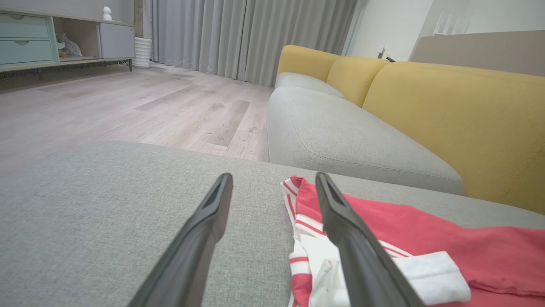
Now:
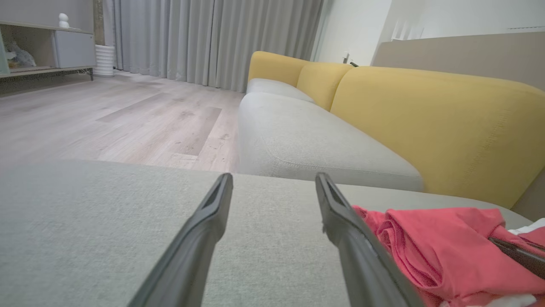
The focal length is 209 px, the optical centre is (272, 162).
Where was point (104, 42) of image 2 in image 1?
[142, 35]
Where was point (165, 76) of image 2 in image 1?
[197, 68]
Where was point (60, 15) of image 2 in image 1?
[104, 8]
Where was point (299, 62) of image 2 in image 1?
[330, 57]
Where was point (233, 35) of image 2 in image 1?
[264, 29]
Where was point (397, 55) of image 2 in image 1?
[440, 51]
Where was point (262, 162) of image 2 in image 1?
[296, 155]
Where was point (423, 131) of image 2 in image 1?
[467, 132]
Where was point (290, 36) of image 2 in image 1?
[322, 30]
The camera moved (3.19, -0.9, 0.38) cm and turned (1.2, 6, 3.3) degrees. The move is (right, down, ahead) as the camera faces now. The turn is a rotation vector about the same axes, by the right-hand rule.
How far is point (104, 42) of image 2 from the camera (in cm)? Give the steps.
Match in image 1: (142, 35)
Lens distortion: too large to triangulate
Depth ≈ 240.3 cm
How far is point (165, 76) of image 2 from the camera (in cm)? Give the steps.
Match in image 1: (197, 68)
Lens distortion: small
Corrected for the turn = (197, 68) rotated by (-1.2, -6, -3.3) degrees = (167, 74)
Parallax in x = 167 - 165 = 2 px, too small to triangulate
Depth ≈ 319.1 cm
